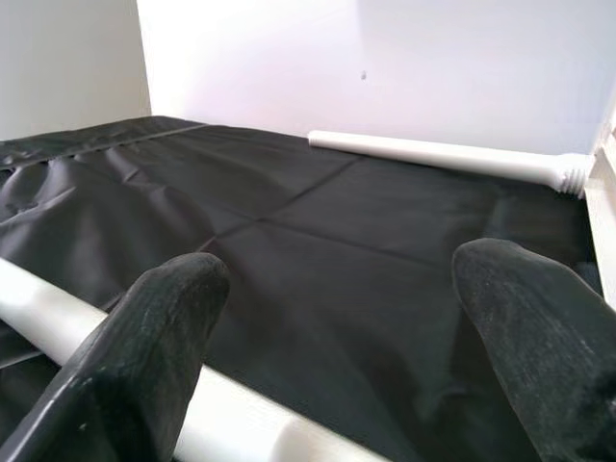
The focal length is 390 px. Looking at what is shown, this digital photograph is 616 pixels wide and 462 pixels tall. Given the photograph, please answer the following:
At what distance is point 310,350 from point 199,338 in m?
0.163

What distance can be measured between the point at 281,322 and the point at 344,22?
21.79 inches

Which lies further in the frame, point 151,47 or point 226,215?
point 151,47

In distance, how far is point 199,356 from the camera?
8.3 cm

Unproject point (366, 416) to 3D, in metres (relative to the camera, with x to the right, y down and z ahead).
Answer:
(0.029, 0.095, 0.194)

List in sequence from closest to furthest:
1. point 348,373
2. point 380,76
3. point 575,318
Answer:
point 575,318
point 348,373
point 380,76

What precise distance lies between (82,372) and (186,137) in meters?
0.769

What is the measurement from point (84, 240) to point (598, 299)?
0.370 meters

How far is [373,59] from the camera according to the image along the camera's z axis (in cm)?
63.0

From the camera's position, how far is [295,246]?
0.366 metres

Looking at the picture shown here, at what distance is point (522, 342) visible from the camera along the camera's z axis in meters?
0.071

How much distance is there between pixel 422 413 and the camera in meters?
0.199

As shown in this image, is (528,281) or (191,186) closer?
(528,281)

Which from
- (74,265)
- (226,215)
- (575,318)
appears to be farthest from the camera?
(226,215)

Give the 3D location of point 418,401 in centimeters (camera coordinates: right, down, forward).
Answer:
(5.8, 9.4, 20.6)

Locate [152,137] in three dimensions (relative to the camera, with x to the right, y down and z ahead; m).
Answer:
(-0.302, -0.170, 0.757)

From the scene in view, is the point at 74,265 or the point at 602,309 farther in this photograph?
the point at 74,265

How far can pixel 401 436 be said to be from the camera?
185 millimetres

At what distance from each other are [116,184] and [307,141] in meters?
0.356

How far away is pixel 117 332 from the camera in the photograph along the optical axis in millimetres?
62

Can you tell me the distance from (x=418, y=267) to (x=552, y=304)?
0.915 feet

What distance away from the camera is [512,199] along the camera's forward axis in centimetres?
47.8

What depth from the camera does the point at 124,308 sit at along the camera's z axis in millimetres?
67
